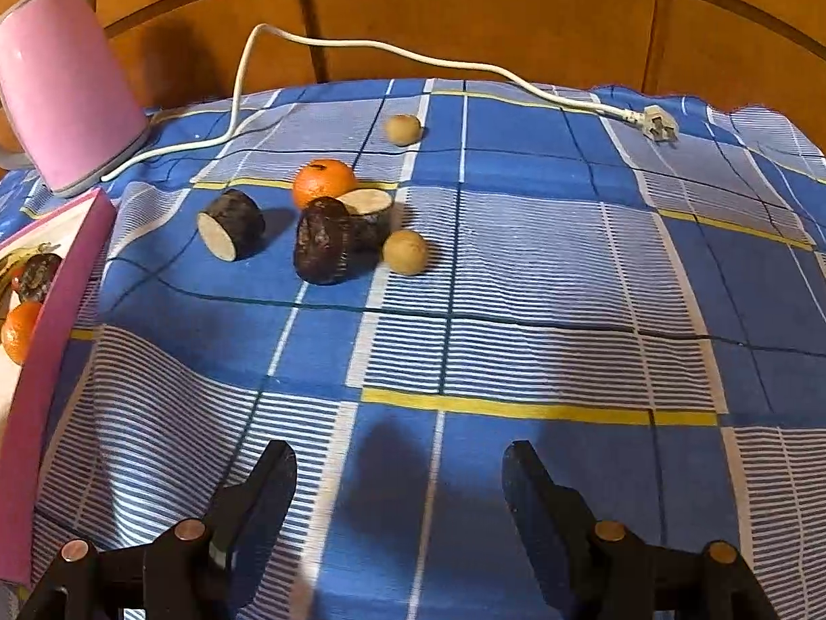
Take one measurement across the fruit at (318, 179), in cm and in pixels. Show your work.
Physical size ≈ 3.6 cm
Edge pixels: (292, 189), (351, 169)
Size in the image = √((351 − 292)² + (189 − 169)²) = 62 px
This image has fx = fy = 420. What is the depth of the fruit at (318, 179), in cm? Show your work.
Depth = focal length × physical size ÷ size in the image = 420 × 3.6 ÷ 62 = 24.4 cm
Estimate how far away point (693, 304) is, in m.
0.18
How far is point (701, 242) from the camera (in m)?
0.21
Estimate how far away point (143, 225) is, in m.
0.24
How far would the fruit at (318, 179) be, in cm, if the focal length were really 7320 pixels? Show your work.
Depth = focal length × physical size ÷ size in the image = 7320 × 3.6 ÷ 62 = 425.0 cm
